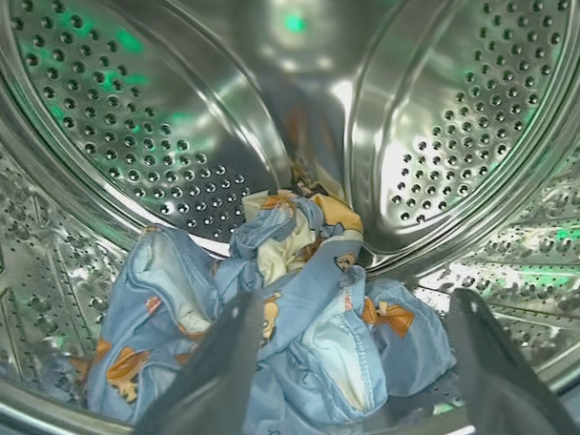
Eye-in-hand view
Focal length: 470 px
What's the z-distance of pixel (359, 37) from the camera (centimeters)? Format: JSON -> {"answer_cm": 37.6}
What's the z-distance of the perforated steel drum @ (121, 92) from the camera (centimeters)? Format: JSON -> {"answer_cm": 42.3}
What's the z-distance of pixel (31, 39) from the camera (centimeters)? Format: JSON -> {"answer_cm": 39.5}
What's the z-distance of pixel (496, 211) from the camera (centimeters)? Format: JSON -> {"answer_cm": 43.1}
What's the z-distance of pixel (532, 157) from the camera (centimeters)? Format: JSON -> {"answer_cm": 41.3}
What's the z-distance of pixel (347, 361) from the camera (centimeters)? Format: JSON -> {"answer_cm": 29.4}
